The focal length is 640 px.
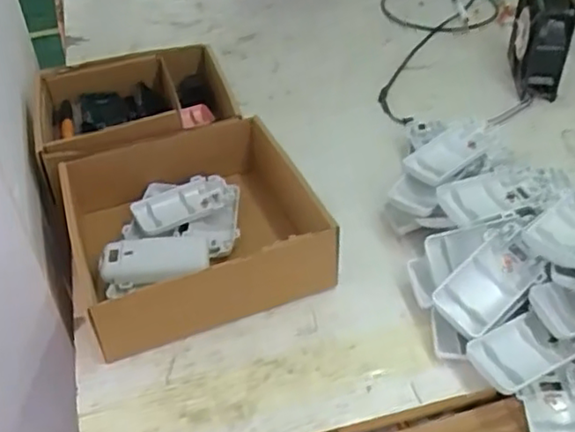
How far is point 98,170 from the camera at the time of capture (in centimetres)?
61.1

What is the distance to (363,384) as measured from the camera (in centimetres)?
48.9

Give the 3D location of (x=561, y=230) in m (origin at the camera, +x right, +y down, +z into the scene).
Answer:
(0.207, 0.011, 0.495)

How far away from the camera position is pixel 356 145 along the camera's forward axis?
71.1 centimetres

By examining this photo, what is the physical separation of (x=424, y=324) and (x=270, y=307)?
0.125 m

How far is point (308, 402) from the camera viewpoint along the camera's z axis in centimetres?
48.0

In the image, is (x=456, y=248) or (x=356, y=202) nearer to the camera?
(x=456, y=248)

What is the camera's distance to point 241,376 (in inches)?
19.61

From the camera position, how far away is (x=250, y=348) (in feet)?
1.689

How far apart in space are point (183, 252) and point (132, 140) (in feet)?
0.438

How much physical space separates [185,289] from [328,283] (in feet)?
0.403

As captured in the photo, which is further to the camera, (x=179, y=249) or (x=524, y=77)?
(x=524, y=77)

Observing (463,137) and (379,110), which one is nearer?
(463,137)

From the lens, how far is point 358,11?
943 millimetres

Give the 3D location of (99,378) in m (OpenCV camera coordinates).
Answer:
(-0.145, 0.125, 0.494)

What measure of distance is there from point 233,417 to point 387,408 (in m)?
0.111

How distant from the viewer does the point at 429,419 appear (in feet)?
1.591

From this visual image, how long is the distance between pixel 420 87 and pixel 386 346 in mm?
387

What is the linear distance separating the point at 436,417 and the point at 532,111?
0.406m

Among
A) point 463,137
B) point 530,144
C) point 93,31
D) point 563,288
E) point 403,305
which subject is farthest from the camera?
point 93,31

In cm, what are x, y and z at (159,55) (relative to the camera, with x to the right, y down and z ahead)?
(-15.3, -19.3, 74.7)

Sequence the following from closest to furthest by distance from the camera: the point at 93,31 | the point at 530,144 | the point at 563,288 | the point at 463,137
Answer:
the point at 563,288 → the point at 463,137 → the point at 530,144 → the point at 93,31

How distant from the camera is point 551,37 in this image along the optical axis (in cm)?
70.6
